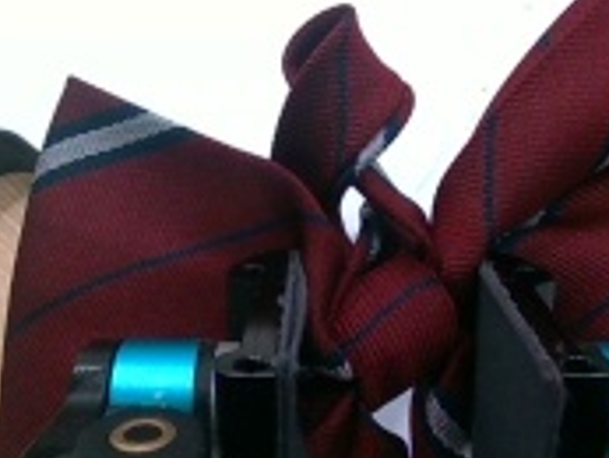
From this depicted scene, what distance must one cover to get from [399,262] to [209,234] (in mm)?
24

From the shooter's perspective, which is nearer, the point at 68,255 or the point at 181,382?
the point at 181,382

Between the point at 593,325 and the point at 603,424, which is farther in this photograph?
the point at 593,325

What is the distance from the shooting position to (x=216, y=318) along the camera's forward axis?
3.77 inches

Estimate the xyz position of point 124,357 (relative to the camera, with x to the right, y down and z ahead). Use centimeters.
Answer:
(-1.9, 1.3, 7.9)

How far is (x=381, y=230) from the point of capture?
0.10 meters

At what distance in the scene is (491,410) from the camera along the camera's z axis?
0.09 meters

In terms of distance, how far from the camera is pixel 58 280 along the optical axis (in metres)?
0.10

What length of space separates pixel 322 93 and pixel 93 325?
0.04 m

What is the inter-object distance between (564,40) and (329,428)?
0.05 meters

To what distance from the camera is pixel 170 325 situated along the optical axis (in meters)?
0.10

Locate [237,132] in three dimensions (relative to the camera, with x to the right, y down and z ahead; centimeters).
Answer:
(-2.2, -3.2, 26.1)

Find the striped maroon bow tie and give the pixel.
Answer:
(392, 209)

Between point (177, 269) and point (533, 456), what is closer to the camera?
point (533, 456)

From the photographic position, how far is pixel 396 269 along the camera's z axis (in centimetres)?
9.6

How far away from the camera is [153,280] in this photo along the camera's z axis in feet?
0.32

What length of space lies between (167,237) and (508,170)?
1.67 inches

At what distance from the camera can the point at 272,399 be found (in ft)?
0.22
